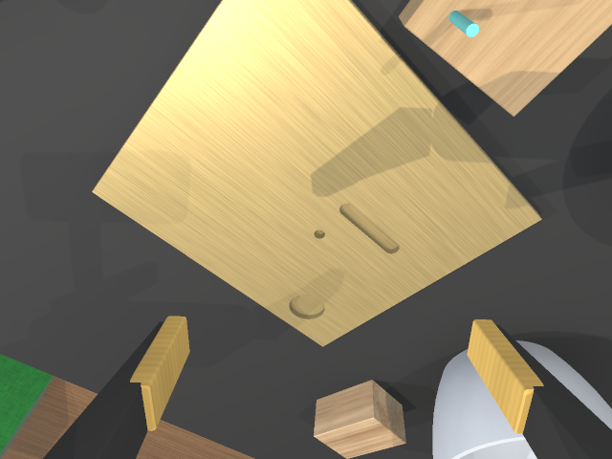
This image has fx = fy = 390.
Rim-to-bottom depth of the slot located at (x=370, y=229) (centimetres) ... 0.4 centimeters
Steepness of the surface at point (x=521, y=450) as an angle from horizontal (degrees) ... 75 deg
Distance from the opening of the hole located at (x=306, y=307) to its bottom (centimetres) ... 0.4 centimeters
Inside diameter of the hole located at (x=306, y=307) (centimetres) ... 2.6 centimeters
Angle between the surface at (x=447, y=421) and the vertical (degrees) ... 8 deg
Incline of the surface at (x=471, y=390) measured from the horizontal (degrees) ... 78 deg
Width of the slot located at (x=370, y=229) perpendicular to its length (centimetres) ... 1.0 centimeters
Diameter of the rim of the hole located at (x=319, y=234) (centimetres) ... 0.7 centimeters
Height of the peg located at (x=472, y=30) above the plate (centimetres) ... 2.9 centimeters
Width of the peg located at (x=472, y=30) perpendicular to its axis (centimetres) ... 0.4 centimeters
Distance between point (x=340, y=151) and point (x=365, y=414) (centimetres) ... 23.0 centimeters
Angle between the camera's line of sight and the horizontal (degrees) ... 53 deg
